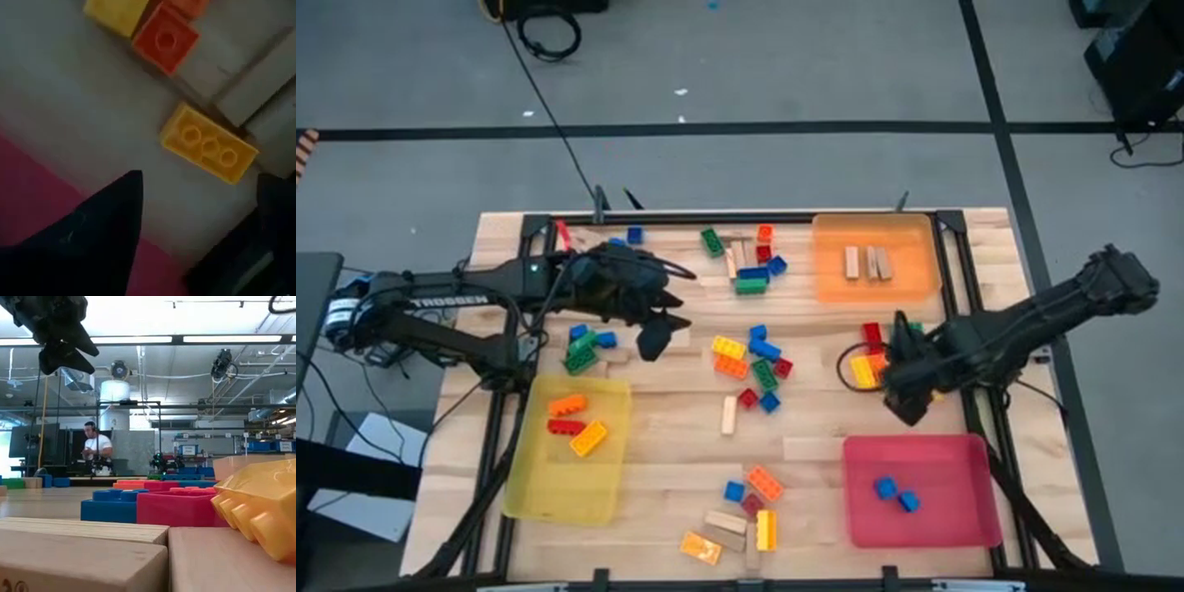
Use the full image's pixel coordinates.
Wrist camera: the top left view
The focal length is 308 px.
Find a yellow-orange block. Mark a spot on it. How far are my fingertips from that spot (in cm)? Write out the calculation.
Where the fingertips would meet: pixel (204, 182), depth ~ 10.9 cm
Yellow-orange block: pixel (209, 143), depth ~ 21.7 cm
Ahead = object depth - fingertip depth = 21.7 - 10.9 = 10.8 cm
Right of the fingertips ~ 1.4 cm
Down from the fingertips ~ -0.9 cm
Total distance = sqrt(ahead**2 + right**2 + down**2) = sqrt(10.8**2 + 1.4**2 + (-0.9)**2) = 10.9 cm
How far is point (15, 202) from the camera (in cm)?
23.2
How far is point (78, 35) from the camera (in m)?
0.20
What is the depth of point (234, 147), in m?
0.22
